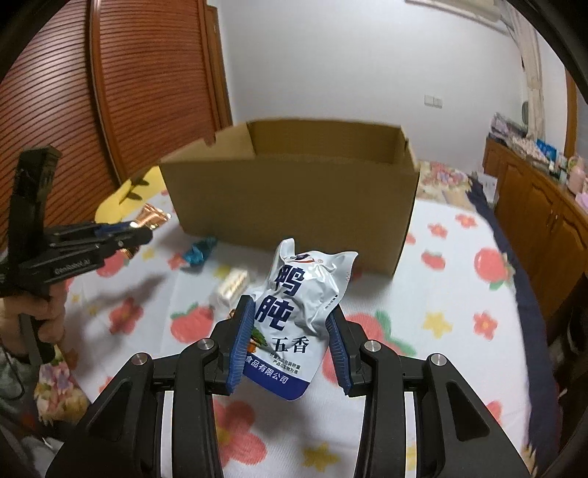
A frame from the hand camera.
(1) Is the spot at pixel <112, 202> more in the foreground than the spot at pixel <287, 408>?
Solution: no
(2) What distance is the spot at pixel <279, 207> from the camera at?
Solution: I'd say 22.3 centimeters.
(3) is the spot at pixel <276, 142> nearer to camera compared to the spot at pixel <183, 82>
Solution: yes
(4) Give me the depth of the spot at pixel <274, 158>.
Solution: The camera is 18.8 centimeters from the spot at pixel <274, 158>.
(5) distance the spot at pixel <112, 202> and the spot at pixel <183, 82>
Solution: Roughly 69.9 centimeters.
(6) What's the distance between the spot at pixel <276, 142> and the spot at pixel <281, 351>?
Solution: I get 40.2 centimeters.
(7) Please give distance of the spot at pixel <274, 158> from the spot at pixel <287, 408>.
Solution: Looks like 20.4 centimeters.
